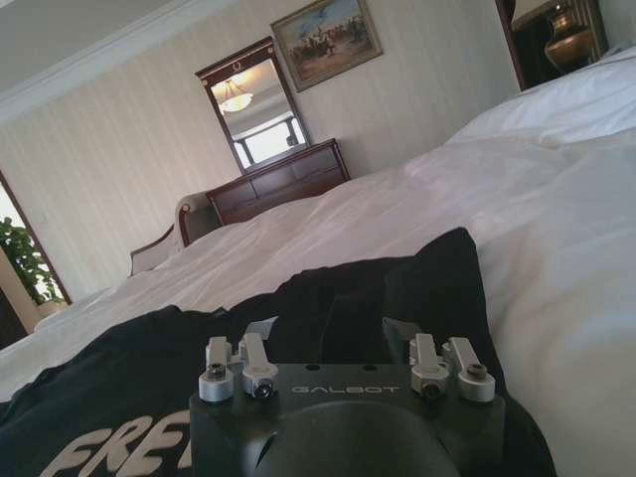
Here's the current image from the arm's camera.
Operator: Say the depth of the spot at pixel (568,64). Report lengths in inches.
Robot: 78.9 inches
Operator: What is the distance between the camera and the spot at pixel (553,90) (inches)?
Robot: 32.1 inches
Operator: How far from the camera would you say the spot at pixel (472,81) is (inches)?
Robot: 127.5 inches
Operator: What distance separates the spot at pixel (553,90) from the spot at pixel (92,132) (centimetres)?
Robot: 393.8 centimetres
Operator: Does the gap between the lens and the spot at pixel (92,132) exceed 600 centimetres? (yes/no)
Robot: No
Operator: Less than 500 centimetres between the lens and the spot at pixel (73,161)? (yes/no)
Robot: Yes
